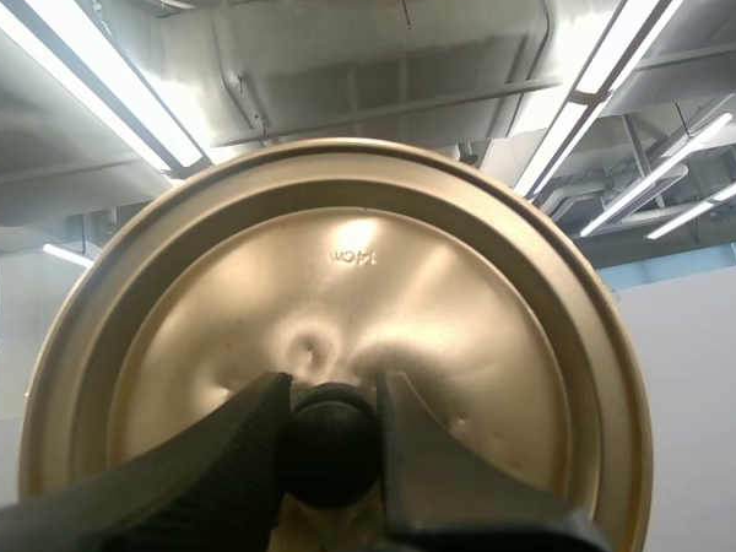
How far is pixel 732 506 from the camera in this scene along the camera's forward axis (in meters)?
0.519

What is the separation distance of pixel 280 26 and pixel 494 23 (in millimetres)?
867

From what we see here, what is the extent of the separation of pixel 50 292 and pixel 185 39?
2736 millimetres

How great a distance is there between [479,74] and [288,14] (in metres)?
0.860

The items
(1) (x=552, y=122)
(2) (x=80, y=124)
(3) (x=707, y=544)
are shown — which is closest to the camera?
(3) (x=707, y=544)

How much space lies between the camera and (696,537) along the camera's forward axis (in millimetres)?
516

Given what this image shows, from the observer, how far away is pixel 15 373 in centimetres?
369.8

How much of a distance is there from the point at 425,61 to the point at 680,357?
1.767 meters

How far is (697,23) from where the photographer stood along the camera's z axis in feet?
6.512

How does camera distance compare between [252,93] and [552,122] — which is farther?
[552,122]

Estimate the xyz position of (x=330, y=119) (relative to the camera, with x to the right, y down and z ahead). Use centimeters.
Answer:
(-18.1, -76.5, 233.6)

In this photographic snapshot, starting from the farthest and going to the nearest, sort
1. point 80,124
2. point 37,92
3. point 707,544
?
point 80,124
point 37,92
point 707,544

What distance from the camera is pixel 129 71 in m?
1.613

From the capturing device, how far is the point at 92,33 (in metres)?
1.440

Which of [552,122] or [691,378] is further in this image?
[552,122]

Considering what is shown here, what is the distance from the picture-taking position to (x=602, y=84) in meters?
2.048

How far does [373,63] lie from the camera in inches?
77.68

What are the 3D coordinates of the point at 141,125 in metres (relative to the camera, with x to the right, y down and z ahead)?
(-0.880, -0.586, 1.876)

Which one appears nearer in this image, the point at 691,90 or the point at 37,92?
the point at 37,92

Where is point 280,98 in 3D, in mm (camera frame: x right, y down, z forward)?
(-388, -787, 2124)

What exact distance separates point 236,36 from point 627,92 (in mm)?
1972

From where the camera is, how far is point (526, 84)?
2243 millimetres

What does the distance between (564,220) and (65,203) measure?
15.105 ft
